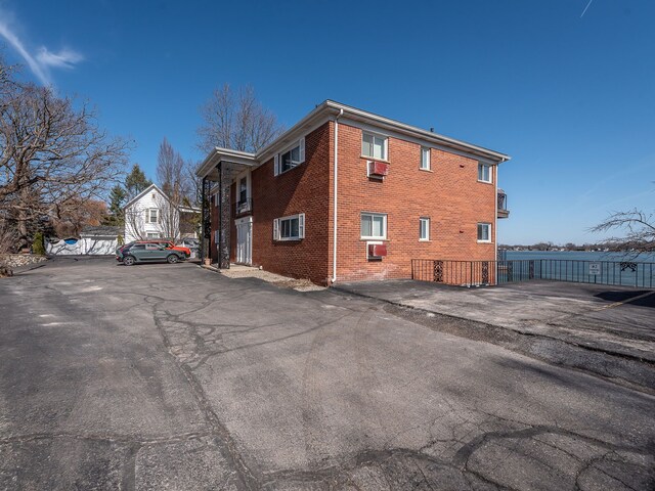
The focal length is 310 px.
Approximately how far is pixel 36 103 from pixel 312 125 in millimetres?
17923

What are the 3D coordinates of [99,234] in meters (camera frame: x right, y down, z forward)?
(-29.69, -1.40, 40.28)

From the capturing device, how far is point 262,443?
248 centimetres

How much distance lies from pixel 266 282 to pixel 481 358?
8.74m

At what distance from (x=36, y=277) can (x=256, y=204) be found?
35.7ft

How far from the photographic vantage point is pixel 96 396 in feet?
10.4

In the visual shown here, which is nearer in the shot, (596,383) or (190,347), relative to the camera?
(596,383)

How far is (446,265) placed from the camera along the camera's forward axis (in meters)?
14.3

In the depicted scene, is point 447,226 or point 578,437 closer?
point 578,437

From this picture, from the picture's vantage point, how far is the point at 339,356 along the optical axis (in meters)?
4.42

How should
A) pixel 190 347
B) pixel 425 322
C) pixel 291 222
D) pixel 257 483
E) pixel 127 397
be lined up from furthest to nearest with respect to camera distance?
pixel 291 222
pixel 425 322
pixel 190 347
pixel 127 397
pixel 257 483

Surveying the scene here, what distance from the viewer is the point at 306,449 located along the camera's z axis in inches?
94.3

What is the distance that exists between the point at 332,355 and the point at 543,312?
5080 millimetres

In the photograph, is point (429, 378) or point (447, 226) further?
point (447, 226)

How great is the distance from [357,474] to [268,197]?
14.2 m

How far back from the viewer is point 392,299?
8250mm

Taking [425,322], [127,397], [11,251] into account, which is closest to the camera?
[127,397]

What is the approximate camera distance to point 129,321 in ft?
20.5

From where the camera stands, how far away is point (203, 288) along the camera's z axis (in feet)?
34.9

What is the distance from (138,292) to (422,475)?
10288 mm

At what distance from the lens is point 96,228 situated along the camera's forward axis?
138 feet

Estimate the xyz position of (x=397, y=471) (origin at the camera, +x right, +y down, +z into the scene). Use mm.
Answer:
(497, 1599, 2189)

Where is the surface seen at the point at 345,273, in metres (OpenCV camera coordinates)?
(0.64, 1.01, 11.08)
